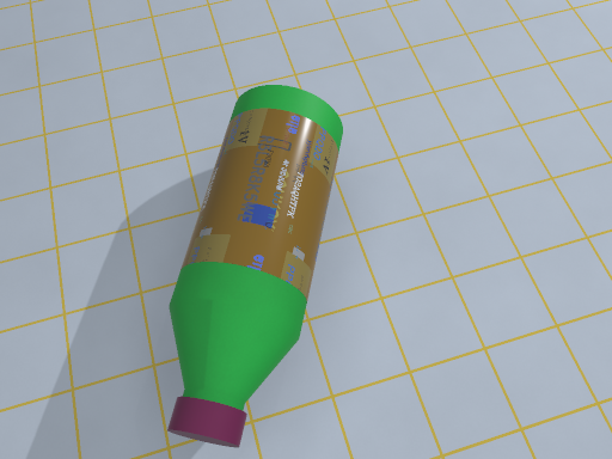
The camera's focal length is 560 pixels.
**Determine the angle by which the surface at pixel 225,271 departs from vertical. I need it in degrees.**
84 deg

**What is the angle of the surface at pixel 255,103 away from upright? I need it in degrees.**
63 deg

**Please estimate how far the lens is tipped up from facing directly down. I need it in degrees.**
27 deg

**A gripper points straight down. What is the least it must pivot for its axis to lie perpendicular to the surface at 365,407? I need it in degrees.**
0 deg

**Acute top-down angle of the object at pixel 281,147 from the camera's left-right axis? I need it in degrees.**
79 deg

